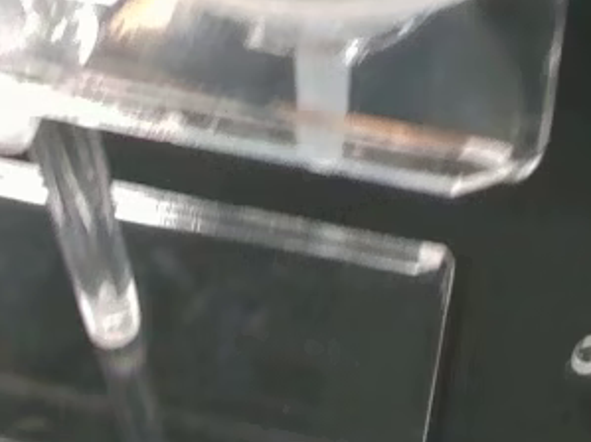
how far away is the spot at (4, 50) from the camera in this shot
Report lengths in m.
The depth is 0.202 m.
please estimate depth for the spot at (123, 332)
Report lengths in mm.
The spot at (123, 332) sits about 360 mm away.
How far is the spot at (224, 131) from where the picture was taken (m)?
The spot at (224, 131) sits about 0.198 m away.
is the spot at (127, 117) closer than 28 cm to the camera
yes
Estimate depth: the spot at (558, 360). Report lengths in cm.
Somewhere near 37.2 cm.
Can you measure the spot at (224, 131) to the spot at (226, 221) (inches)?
Straight line: 7.6 in.
